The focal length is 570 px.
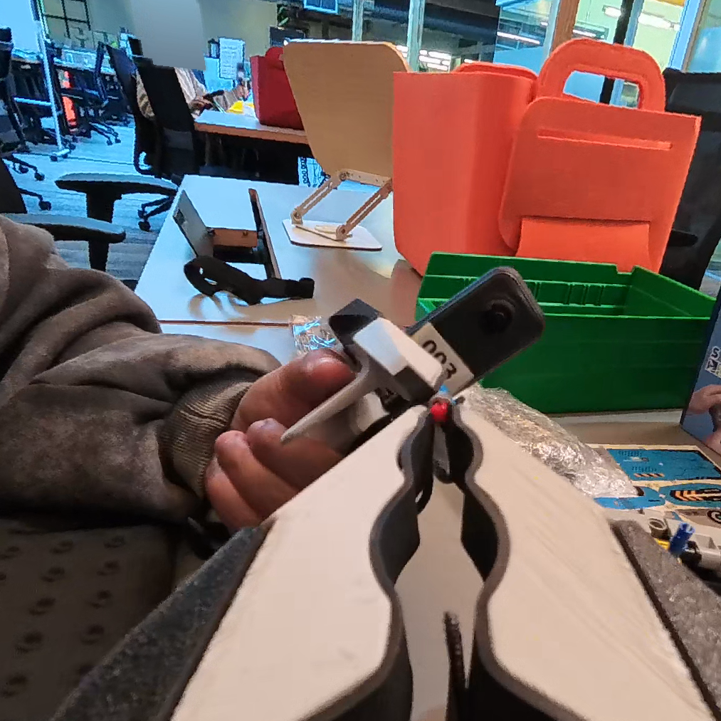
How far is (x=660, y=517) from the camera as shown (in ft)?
1.24

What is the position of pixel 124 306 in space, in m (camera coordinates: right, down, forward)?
(-0.153, -0.029, 0.430)

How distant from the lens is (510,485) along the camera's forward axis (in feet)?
0.33

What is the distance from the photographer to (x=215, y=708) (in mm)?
64

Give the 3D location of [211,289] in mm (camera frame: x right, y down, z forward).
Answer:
(-176, -76, 780)

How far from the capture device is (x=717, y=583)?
0.18 m

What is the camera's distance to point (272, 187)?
172.5cm

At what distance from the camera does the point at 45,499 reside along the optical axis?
324 millimetres

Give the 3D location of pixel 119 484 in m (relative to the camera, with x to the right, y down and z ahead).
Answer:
(-0.125, 0.069, 0.320)

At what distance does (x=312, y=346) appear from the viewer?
2.008 ft

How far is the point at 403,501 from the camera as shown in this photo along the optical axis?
99mm

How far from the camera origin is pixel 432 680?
0.823ft
